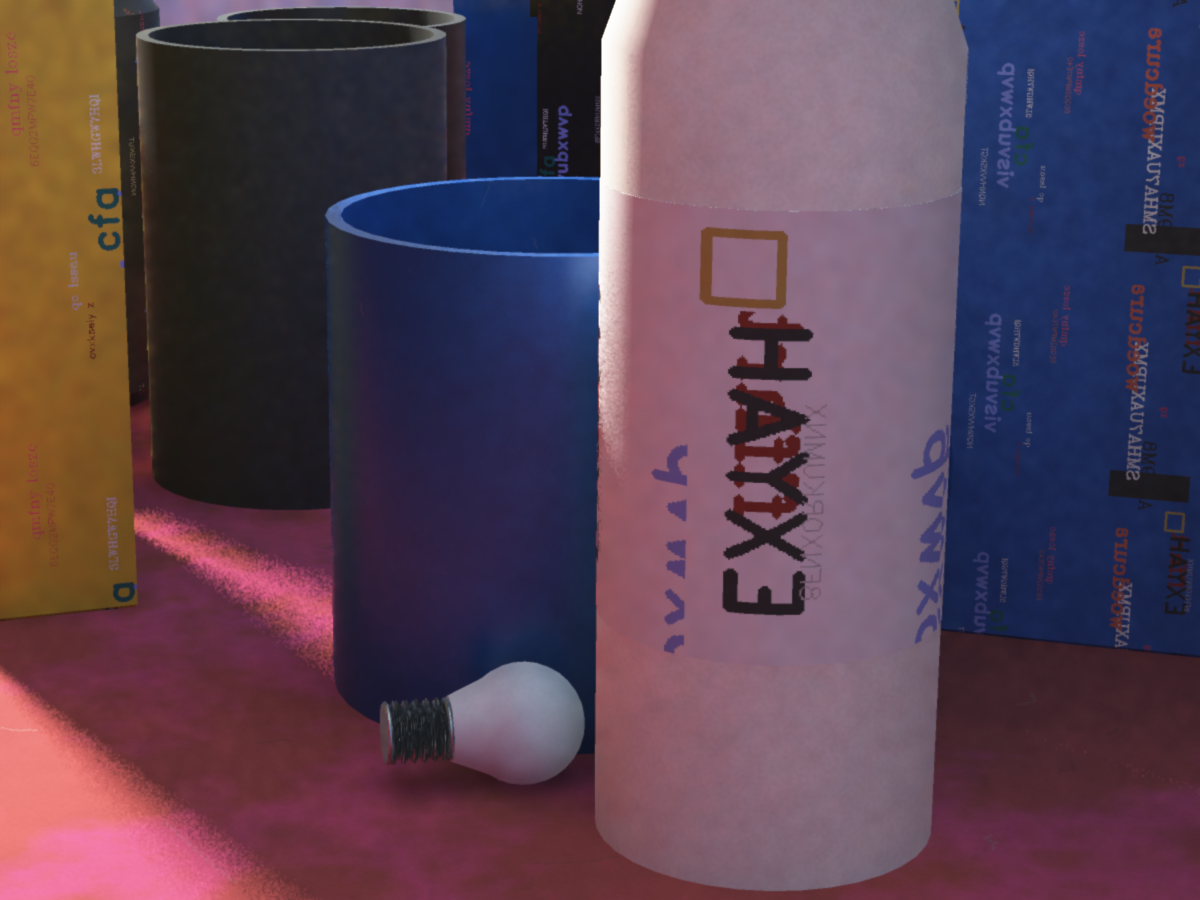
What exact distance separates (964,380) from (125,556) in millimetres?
187

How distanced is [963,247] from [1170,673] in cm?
9.9

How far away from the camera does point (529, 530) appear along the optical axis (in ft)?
1.54

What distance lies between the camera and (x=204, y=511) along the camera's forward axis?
0.64 meters

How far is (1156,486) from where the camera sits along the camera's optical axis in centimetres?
53.1

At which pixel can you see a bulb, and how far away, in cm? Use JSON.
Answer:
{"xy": [492, 725], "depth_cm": 45.7}

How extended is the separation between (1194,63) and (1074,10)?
1.03 inches

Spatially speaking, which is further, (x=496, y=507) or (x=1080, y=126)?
(x=1080, y=126)

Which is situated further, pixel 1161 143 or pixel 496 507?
pixel 1161 143

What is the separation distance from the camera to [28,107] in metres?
0.53

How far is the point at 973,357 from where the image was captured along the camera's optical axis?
1.758 ft

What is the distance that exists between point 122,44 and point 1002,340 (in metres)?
0.29

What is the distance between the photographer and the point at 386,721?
45.8 cm

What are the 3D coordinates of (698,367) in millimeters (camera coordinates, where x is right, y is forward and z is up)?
(16, 405, 13)

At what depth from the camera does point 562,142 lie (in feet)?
2.47

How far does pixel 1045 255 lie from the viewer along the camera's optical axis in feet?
1.73

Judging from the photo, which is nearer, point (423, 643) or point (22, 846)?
point (22, 846)

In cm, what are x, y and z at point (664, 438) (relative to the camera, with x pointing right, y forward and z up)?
(1.0, 41.2, 0.2)
